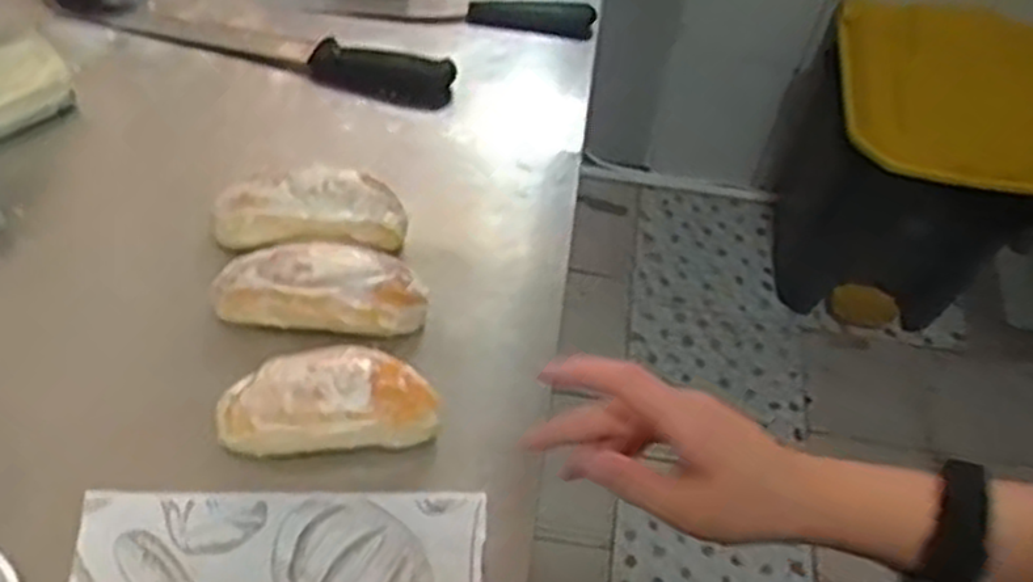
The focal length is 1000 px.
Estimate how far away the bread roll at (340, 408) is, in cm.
66.6
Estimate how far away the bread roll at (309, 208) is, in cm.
76.2
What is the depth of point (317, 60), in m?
0.882
